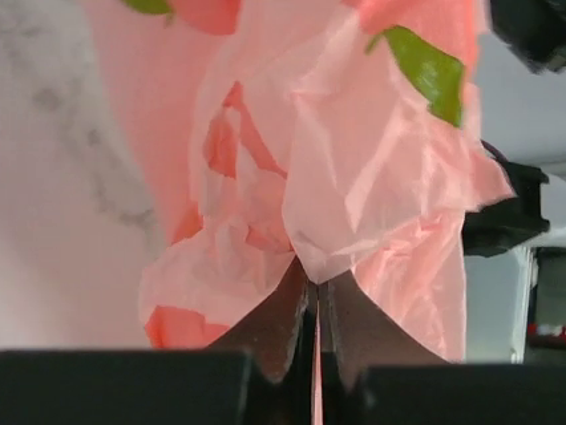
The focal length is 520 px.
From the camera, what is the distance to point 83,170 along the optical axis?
0.939 feet

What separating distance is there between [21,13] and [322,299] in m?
0.244

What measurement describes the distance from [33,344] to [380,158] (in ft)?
0.725

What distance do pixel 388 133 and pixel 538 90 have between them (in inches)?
29.12

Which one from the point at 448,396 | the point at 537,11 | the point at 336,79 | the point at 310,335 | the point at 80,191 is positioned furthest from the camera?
the point at 80,191

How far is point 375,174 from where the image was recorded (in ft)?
0.351

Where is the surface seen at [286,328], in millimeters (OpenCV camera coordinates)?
(1, 19, 87)

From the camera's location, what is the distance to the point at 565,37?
0.225 metres

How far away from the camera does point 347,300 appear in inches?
3.93

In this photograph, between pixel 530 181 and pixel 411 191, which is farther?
pixel 530 181

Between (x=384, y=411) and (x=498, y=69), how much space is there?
31.14 inches

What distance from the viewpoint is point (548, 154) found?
828 mm

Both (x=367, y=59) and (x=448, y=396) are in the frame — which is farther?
(x=367, y=59)

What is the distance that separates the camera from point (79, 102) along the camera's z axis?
287 millimetres

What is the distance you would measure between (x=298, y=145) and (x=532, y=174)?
42.0 cm

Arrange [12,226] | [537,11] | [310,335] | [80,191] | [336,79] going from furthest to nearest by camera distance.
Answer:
1. [80,191]
2. [12,226]
3. [537,11]
4. [336,79]
5. [310,335]

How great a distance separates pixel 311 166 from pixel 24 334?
8.29 inches

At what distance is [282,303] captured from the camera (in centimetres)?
9.9

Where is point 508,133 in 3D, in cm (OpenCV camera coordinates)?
(36.7, -12.9, 81.8)

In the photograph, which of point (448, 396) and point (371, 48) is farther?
point (371, 48)

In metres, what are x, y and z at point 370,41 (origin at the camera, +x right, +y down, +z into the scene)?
(0.019, -0.038, 0.113)

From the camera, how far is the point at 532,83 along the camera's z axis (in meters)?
0.729

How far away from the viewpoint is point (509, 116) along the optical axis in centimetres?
78.9
